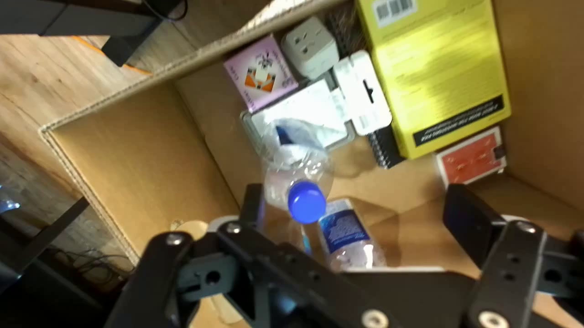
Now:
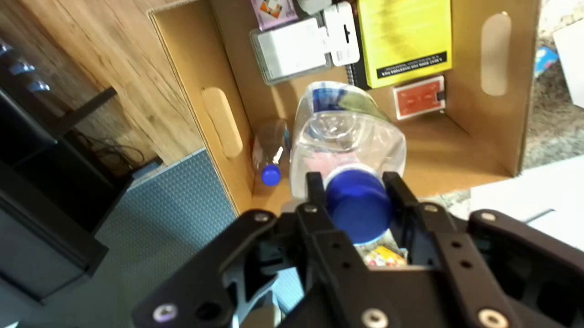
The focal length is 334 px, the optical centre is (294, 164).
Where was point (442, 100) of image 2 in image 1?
[502, 157]
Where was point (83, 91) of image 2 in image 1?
[59, 202]
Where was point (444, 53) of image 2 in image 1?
[499, 97]
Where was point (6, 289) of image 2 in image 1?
out of view
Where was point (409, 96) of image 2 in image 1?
[457, 160]
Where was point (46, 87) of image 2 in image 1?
[16, 205]
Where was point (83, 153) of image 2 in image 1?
[63, 273]
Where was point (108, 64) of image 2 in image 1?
hidden
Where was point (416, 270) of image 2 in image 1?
on the gripper
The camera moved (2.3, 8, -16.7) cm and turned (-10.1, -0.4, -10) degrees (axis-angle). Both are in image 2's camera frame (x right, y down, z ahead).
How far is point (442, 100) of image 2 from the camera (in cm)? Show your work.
Match in image 1: (502, 157)
Lens distortion: small
Corrected for the turn = (502, 157) rotated by (10.1, 0.4, 10) degrees = (510, 135)
Parallax in x = 510 - 442 = 68 px
Pixels from centre = 510 - 294 = 216 px
Depth = (focal length × move right - pixels from centre × move ahead) / parallax = (334 × 2.3 - 216 × (-16.7)) / 68 = (768.2 - (-3607.2)) / 68 = 4375.4 / 68 = 64.3 cm
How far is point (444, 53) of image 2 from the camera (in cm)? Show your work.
Match in image 1: (499, 97)
Lens distortion: small
Corrected for the turn = (499, 97) rotated by (10.1, 0.4, 10) degrees = (525, 72)
Parallax in x = 525 - 444 = 81 px
Pixels from centre = 525 - 294 = 231 px
Depth = (focal length × move right - pixels from centre × move ahead) / parallax = (334 × 2.3 - 231 × (-16.7)) / 81 = (768.2 - (-3857.7)) / 81 = 4625.9 / 81 = 57.1 cm
